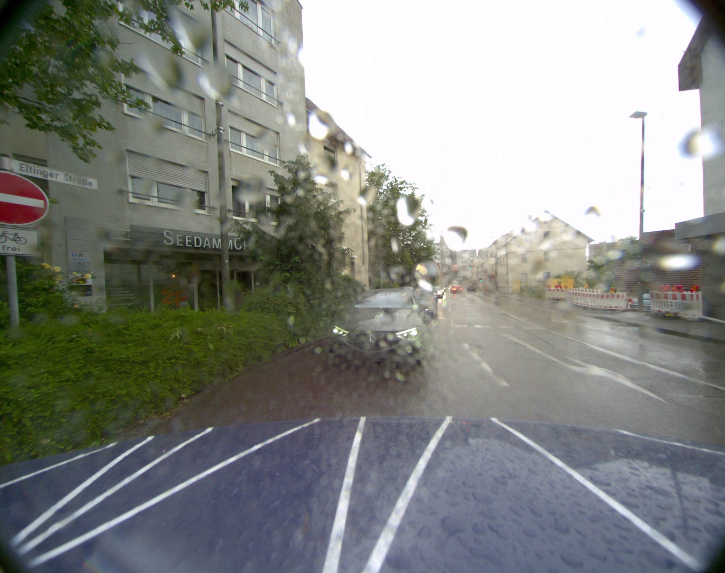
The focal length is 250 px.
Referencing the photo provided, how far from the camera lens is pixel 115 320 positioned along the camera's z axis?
4.03 meters

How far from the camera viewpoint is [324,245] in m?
8.38

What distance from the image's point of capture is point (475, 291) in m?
54.6

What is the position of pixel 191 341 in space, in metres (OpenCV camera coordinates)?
(-2.56, 0.77, 3.77)

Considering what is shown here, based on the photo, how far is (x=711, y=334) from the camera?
25.6 feet

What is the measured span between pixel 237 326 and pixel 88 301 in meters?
5.37

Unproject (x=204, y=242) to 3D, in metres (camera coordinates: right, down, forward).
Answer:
(-5.52, -1.61, 8.79)

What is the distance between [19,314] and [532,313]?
1744 inches

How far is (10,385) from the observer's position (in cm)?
251

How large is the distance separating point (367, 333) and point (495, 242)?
48.1 meters

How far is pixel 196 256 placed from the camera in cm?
896

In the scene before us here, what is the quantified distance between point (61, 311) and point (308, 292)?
479 centimetres

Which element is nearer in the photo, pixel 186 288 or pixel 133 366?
pixel 133 366

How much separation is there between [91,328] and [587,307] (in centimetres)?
2311

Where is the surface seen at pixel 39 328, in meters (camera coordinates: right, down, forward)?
(-4.58, 0.55, 3.59)

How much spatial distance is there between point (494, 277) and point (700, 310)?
4148cm

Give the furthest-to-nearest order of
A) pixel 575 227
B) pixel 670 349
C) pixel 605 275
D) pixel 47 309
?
pixel 605 275 → pixel 575 227 → pixel 670 349 → pixel 47 309

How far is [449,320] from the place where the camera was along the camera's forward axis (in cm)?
1274

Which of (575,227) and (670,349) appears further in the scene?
(575,227)

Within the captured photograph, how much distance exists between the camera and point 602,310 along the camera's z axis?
1561 cm

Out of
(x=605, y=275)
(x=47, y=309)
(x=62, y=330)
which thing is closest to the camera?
(x=62, y=330)

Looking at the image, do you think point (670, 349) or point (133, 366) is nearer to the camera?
point (133, 366)

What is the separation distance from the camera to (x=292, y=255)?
8.26m
